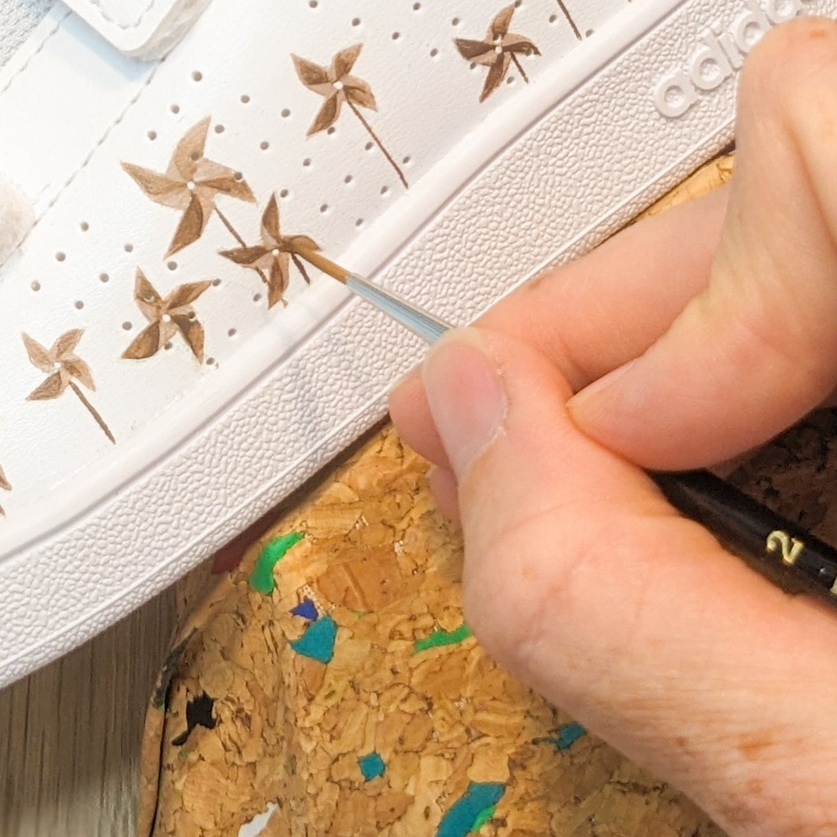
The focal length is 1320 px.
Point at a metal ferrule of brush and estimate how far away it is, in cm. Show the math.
Position in the image: (398, 309)
Edges: (345, 277), (442, 334)
Size in the image = sqrt((442 - 345)^2 + (334 - 277)^2) = 113 px
True size: about 1.4 cm
Depth = focal length * true size / size in the image = 1320 * 1.4 / 113 = 16.4 cm
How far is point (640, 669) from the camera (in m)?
0.131
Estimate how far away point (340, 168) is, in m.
0.183
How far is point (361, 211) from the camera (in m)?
0.186
